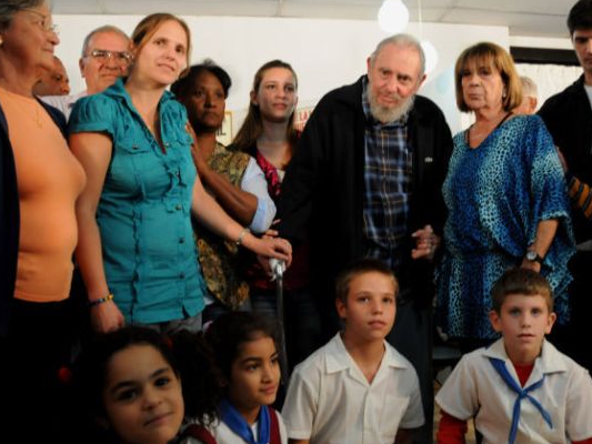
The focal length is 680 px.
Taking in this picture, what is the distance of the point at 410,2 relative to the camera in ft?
17.8

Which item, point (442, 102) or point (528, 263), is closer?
point (528, 263)

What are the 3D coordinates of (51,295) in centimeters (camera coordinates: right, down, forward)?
(-52, 16, 146)

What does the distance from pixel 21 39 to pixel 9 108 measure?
0.46ft

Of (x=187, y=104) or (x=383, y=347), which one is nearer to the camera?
(x=383, y=347)

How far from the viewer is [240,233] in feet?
6.85

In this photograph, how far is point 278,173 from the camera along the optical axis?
8.13ft

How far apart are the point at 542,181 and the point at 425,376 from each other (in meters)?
0.74

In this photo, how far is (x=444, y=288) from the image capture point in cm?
221

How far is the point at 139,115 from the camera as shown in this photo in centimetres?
174

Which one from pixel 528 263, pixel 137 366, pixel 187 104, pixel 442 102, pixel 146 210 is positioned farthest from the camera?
pixel 442 102

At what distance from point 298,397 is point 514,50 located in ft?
17.4

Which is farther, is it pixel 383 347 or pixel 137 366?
pixel 383 347

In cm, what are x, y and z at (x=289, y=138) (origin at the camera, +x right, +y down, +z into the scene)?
(-3, -33, 263)

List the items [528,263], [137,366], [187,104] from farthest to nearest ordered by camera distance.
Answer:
[187,104]
[528,263]
[137,366]

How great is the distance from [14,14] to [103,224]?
0.53 m

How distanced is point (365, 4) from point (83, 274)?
443cm

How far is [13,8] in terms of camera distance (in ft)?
4.49

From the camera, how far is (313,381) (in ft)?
6.40

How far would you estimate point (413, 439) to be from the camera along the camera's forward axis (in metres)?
2.07

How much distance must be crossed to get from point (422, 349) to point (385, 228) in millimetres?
420

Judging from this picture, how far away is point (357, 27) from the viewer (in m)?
5.87

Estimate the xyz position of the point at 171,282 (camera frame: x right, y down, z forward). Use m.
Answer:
(-0.32, 0.16, 1.75)
